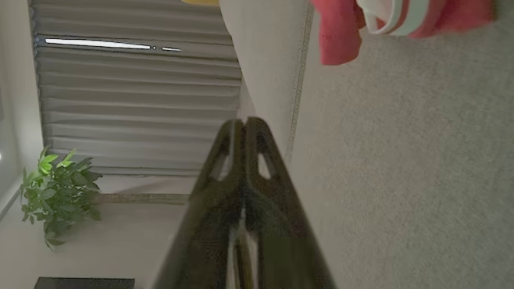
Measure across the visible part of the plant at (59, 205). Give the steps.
Physical span ≈ 78.0 cm
Edges: (58, 245), (61, 156)
Span in the image = √((61 − 58)² + (245 − 156)²) = 89 px
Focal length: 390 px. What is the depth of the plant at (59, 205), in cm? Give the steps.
Distance = focal length × physical span / span in the image = 390 × 78.0 / 89 = 341.8 cm
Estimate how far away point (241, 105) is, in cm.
382.6
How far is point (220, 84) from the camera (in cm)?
398.5
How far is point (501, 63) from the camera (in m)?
0.14
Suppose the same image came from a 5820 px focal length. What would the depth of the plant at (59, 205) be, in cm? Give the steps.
Distance = focal length × physical span / span in the image = 5820 × 78.0 / 89 = 5100.7 cm
